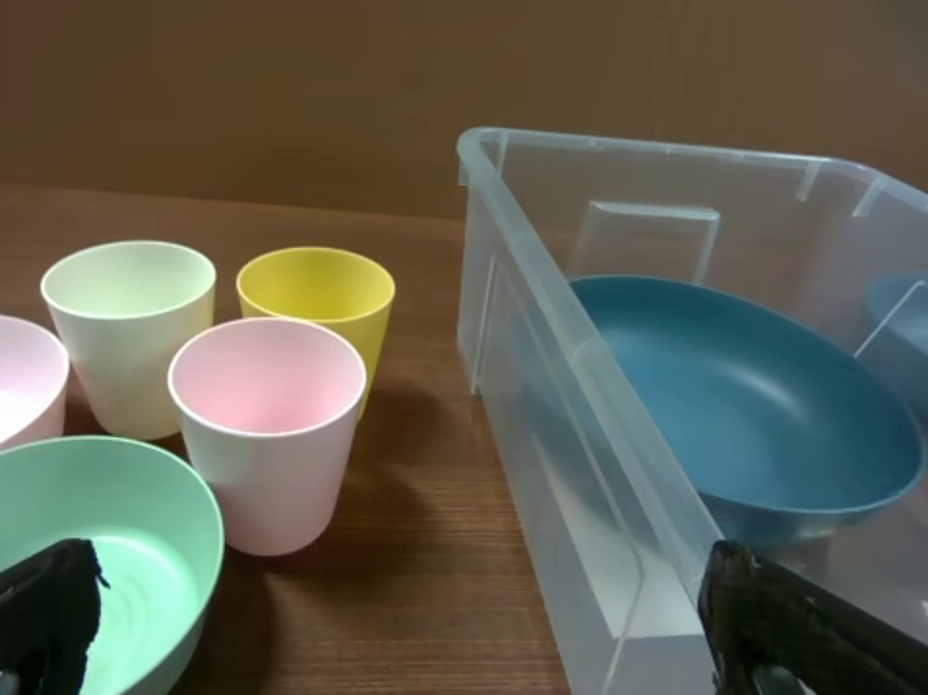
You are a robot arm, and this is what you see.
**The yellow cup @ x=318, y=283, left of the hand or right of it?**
left

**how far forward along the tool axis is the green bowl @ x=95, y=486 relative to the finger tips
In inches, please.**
around 5.4 in

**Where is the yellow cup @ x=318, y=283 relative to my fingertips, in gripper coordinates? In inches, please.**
1.8 in to the left, 1.8 in down and 9.9 in forward

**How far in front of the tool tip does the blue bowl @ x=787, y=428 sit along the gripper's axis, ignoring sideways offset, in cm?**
around 21.6 cm

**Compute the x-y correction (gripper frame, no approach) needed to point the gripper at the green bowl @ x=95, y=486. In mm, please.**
128 mm to the left and 94 mm down

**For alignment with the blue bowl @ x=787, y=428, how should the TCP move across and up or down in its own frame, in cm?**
20.8 cm to the right and 11.6 cm down

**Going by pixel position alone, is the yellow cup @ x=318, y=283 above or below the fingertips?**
above

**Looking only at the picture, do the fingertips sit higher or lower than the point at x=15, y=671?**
higher

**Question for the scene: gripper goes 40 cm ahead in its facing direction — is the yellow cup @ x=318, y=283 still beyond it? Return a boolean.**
false

